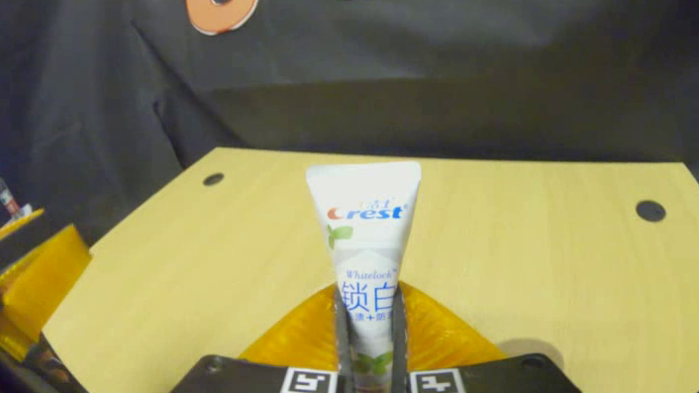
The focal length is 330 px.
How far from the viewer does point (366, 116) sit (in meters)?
0.578

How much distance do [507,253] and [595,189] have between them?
21.9 centimetres

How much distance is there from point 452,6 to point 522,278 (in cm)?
44.7

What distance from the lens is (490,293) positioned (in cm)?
32.4

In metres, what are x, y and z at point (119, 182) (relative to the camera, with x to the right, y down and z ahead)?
(-0.722, -0.011, 0.791)

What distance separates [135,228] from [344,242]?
632mm

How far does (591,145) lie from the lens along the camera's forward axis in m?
0.422

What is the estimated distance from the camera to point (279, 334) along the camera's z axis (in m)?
0.104

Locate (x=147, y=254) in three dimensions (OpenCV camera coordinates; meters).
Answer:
(-0.367, 0.136, 0.479)

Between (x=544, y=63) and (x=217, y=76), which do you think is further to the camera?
(x=217, y=76)

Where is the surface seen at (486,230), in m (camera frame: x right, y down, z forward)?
(0.187, 0.058, 0.404)

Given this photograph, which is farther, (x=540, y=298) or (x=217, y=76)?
(x=217, y=76)

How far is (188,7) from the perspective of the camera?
543 mm

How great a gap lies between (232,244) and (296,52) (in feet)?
1.343

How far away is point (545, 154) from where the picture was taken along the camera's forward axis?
1.582ft

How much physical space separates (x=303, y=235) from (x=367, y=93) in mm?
311

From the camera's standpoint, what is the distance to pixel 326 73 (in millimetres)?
545

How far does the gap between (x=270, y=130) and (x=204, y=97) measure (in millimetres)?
213

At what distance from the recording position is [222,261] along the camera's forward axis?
16.46 inches

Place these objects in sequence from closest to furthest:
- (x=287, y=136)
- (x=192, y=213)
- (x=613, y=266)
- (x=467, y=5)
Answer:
(x=613, y=266) → (x=467, y=5) → (x=192, y=213) → (x=287, y=136)

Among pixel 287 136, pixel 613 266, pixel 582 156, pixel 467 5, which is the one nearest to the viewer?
pixel 613 266

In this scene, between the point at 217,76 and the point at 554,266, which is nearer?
the point at 554,266

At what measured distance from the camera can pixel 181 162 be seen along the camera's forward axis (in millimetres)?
872
